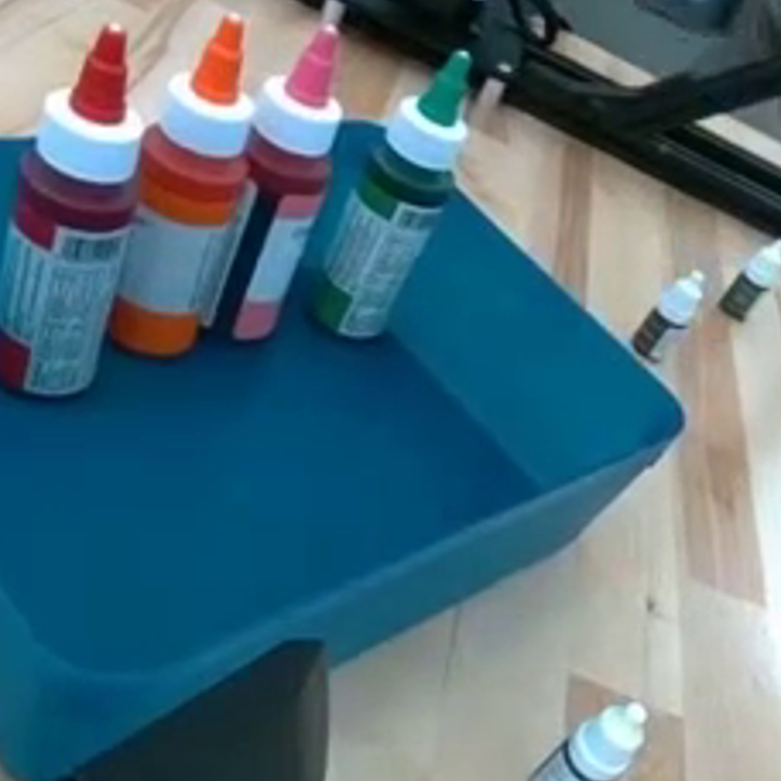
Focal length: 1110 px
Q1. If a cover slid in from the right edge of the image, would the green-topped bottle at [405, 186] be hidden after or before the red-capped bottle at [53, 279]?
A1. before

Q2. Horizontally speaking, is the red-capped bottle at [53, 279] between the green-topped bottle at [405, 186] and the left edge of the image?
A2. yes

